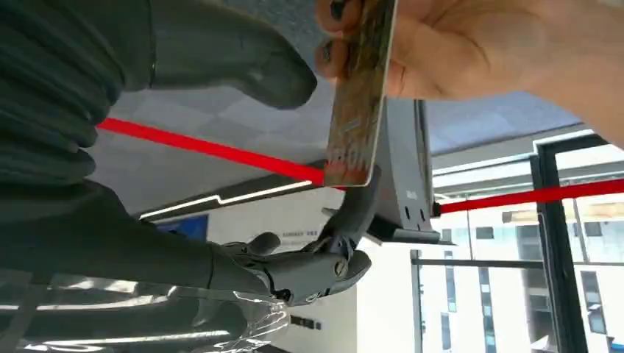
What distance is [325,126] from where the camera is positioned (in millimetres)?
2571

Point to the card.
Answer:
(358, 96)

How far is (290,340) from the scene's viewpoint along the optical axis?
3250 mm
